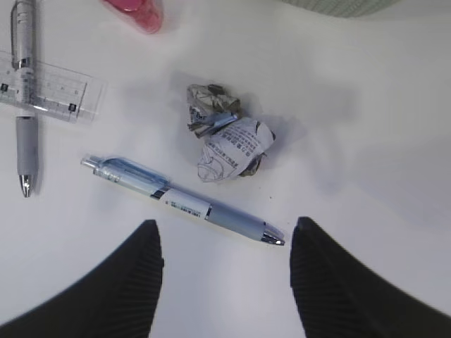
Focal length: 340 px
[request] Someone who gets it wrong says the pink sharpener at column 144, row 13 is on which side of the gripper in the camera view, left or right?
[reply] right
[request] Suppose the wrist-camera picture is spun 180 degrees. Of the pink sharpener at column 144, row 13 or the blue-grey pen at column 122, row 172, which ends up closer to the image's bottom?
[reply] the pink sharpener
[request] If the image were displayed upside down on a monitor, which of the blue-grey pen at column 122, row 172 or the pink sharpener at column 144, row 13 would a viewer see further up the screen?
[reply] the blue-grey pen
